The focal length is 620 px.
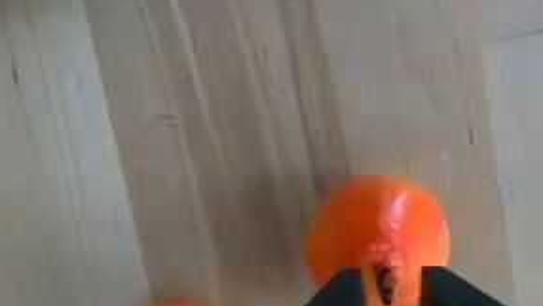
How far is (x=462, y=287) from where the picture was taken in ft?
0.300

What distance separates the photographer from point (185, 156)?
148mm

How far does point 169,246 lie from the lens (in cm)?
15.0

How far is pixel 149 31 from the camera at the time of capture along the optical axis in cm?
14.6

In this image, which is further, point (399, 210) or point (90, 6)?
point (90, 6)

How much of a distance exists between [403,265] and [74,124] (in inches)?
3.24

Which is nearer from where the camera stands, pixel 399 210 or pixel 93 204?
pixel 399 210

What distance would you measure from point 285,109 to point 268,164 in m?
0.013

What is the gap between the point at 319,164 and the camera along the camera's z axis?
144 millimetres

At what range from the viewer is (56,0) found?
5.83 inches

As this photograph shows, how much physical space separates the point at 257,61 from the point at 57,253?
0.066 m

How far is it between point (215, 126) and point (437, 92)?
0.052 meters

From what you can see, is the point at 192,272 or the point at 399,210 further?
the point at 192,272

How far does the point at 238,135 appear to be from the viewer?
0.479 feet

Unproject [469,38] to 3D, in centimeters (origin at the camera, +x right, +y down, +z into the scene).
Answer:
(4.6, -2.6, 13.9)

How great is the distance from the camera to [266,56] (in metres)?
0.144

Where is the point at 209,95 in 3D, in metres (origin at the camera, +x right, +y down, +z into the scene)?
(-0.014, -0.013, 0.146)

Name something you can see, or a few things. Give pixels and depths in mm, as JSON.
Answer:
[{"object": "small orange-red fruit", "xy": [378, 232], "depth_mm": 125}]
